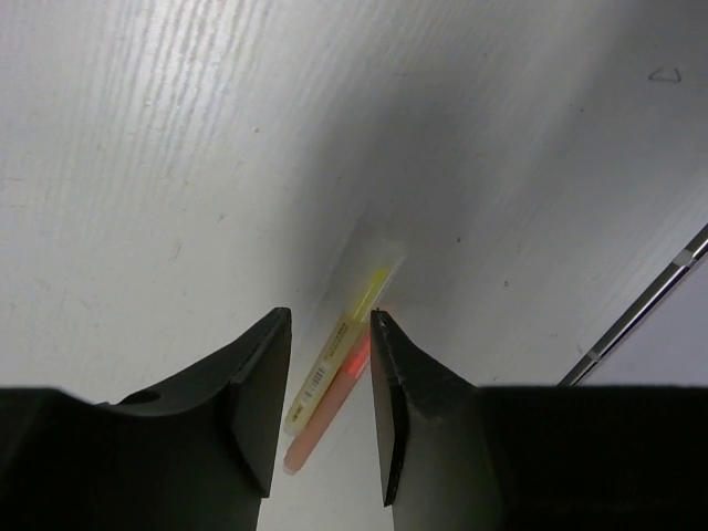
Q: Depth reading at the spot at pixel column 620, row 190?
A: 7.2 inches.
Q: Depth reading at the spot at pixel column 552, row 32?
A: 6.0 inches.
Q: Depth reading at the spot at pixel column 573, row 320?
A: 8.5 inches.
Q: Depth reading at the spot at pixel column 219, row 284?
A: 7.5 inches.
Q: Depth reading at the spot at pixel column 367, row 137?
A: 6.5 inches.
Q: Depth reading at the spot at pixel column 597, row 325?
A: 8.6 inches.
